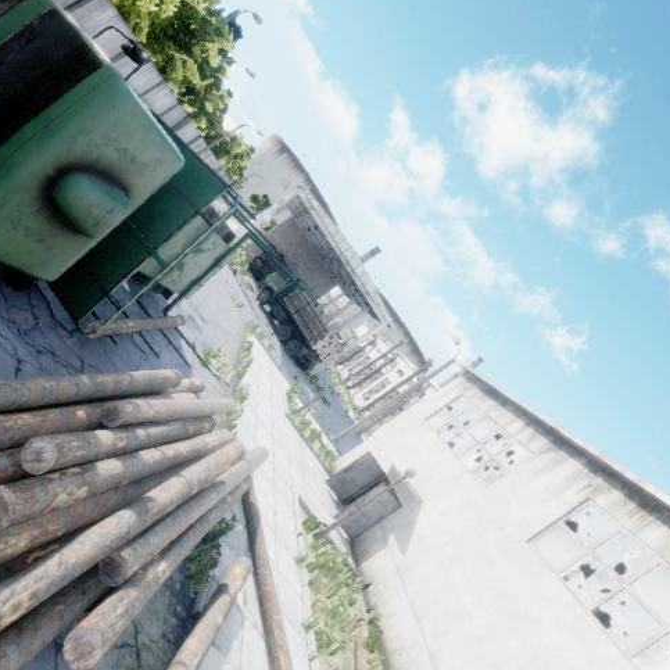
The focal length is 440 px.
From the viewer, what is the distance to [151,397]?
23.7ft

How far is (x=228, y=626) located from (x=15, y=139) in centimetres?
722

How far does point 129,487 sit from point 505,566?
10.8m

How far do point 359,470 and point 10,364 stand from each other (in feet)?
48.9

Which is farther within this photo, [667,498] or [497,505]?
[497,505]

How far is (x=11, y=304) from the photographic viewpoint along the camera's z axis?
6.42m

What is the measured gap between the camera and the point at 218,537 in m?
7.85

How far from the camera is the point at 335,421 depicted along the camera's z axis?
3535 centimetres

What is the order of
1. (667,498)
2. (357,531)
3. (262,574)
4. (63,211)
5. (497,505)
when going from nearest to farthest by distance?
(63,211) → (262,574) → (667,498) → (497,505) → (357,531)

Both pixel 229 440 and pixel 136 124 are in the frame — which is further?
pixel 229 440

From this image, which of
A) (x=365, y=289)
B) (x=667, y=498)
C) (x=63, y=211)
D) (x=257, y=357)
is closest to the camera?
(x=63, y=211)

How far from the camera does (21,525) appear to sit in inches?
151

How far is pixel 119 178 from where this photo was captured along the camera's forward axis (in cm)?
580

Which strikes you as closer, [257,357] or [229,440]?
[229,440]

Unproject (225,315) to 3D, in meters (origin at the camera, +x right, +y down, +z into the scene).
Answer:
(-5.17, -1.00, 20.55)

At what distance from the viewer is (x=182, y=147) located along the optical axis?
24.2 ft

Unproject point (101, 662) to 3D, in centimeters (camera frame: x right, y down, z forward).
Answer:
(-233, 322, 466)

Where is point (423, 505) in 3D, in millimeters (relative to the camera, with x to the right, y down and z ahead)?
(3015, 5784, 16098)

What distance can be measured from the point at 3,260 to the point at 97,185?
1.56 m

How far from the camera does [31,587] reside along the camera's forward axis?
3632mm

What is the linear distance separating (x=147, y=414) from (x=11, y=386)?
82.5 inches

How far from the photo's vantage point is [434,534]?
14.8m

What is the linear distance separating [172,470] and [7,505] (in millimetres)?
3134
